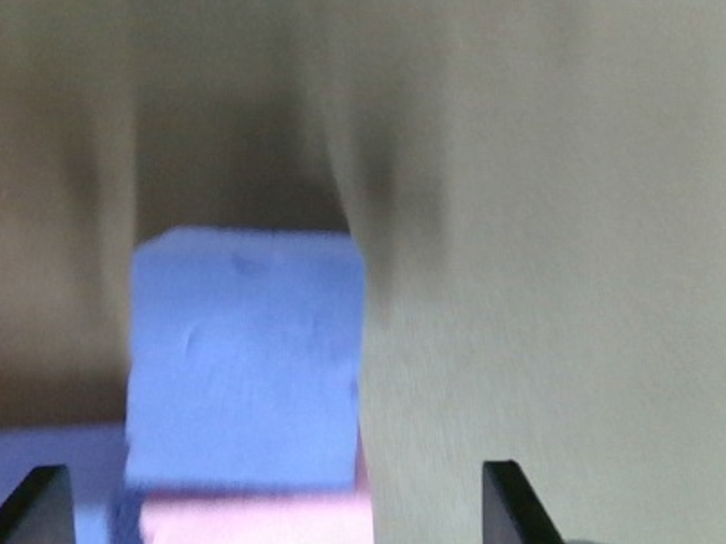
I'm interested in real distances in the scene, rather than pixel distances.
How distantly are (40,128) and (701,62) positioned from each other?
0.220 metres

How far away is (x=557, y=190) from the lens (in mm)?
236

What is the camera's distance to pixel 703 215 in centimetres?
24.1

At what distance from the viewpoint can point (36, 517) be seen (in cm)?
13.1

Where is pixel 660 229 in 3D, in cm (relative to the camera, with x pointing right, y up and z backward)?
(10.0, 1.5, -24.1)

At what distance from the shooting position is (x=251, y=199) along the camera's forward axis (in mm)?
228

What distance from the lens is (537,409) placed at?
24.7cm

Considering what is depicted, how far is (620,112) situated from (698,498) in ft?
0.453

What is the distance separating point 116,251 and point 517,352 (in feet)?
0.458

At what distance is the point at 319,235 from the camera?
23.2cm

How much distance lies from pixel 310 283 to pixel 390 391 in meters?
0.088

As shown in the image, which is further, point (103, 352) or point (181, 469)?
point (103, 352)

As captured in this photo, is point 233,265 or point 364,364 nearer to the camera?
point 233,265

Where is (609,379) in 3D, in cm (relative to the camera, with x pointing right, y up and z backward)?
(8.4, -3.6, -24.7)

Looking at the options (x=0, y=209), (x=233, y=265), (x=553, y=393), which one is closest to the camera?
(x=233, y=265)

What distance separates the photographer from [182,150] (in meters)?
0.224

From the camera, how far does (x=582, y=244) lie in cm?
23.9

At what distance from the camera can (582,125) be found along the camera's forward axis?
23.3cm

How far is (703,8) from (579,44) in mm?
43

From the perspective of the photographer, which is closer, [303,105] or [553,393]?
[303,105]

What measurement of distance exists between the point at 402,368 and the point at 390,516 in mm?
53

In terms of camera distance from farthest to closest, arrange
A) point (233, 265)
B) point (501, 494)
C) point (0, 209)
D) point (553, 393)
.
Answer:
point (553, 393)
point (0, 209)
point (233, 265)
point (501, 494)

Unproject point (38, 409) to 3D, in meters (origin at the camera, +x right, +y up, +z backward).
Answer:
(-0.110, -0.047, -0.234)
